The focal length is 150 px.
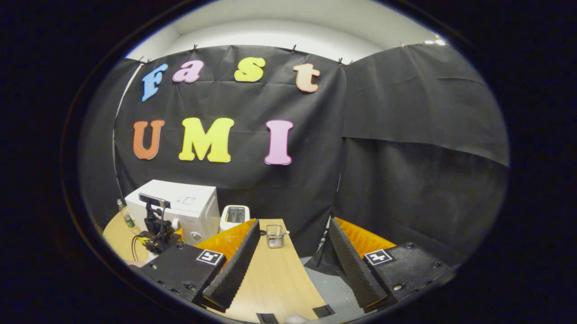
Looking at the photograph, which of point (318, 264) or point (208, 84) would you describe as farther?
point (318, 264)

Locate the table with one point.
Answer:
(270, 279)

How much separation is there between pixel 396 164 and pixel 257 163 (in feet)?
2.60

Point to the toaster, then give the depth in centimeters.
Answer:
(235,216), 57.0 centimeters

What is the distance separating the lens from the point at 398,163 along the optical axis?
0.56 m

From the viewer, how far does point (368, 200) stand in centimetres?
72.6

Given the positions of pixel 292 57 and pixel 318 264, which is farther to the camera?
pixel 318 264

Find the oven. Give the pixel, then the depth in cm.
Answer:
(180, 207), 40.5 cm

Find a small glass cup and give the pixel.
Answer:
[275,236]

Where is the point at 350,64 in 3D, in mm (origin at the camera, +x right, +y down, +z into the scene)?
(505, -959, 836)

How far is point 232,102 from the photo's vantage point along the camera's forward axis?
78.3 centimetres

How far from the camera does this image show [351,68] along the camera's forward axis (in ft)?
2.73

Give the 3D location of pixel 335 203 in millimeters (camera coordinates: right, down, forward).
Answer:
(346, 327, 1036)

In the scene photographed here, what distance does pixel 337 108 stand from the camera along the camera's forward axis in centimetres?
95.3

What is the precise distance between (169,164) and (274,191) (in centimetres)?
73.6

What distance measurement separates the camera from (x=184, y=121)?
2.221 ft

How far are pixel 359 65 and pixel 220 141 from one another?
1188 millimetres

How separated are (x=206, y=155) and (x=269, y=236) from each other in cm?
65.6

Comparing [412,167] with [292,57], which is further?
[292,57]

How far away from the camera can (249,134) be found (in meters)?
0.84

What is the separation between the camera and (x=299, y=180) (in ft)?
3.23
